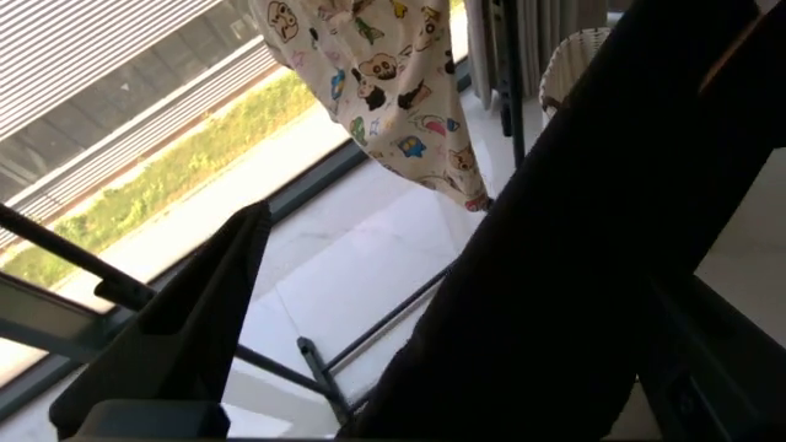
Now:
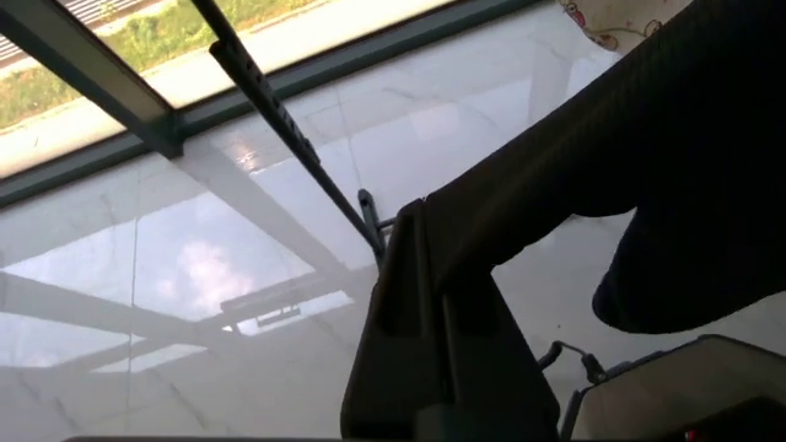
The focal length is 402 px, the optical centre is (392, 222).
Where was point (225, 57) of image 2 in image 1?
[110, 293]
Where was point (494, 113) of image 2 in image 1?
[398, 230]
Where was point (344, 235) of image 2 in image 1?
[292, 389]
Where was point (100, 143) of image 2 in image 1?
[29, 369]
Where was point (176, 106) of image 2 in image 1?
[102, 311]
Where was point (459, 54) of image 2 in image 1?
[355, 188]
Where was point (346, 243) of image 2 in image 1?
[296, 397]
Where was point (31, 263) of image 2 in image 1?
out of view
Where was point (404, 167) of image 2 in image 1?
[333, 303]
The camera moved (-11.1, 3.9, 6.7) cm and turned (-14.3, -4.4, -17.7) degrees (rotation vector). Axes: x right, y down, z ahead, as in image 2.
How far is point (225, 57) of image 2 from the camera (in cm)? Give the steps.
In image 1: (110, 293)
Lens distortion: small
Corrected for the turn = (110, 293) rotated by (14.3, 4.4, 17.7) degrees = (157, 111)
Disparity in x = 157 − 225 = -68 px
Pixels from centre = 157 − 392 = -235 px
Depth = (focal length × move right − pixels from centre × move ahead) ÷ disparity = (402 × (-11.1) − (-235) × 6.7) ÷ (-68) = (-4462.2 − (-1574.5)) ÷ (-68) = -2887.7 ÷ (-68) = 42.5 cm
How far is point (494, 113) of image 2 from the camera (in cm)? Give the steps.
In image 1: (398, 230)
Lens distortion: small
Corrected for the turn = (398, 230) rotated by (14.3, 4.4, 17.7) degrees = (442, 136)
Disparity in x = 442 − 494 = -52 px
Pixels from centre = 442 − 392 = 50 px
Depth = (focal length × move right − pixels from centre × move ahead) ÷ disparity = (402 × (-11.1) − 50 × 6.7) ÷ (-52) = (-4462.2 − 335) ÷ (-52) = -4797.2 ÷ (-52) = 92.3 cm
